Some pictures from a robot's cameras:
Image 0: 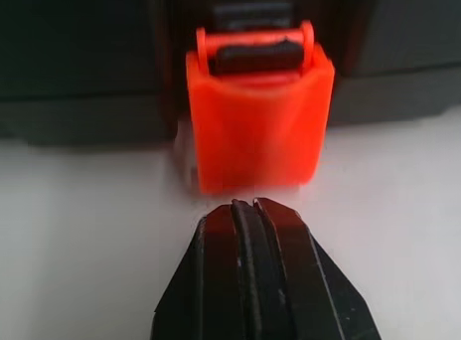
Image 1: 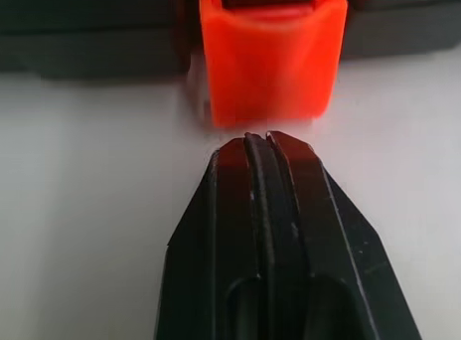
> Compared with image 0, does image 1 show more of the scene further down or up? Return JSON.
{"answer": "down"}
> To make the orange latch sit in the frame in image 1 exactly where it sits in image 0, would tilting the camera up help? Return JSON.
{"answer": "yes"}
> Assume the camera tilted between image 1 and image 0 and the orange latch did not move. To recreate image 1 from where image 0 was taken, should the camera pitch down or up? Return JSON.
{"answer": "down"}
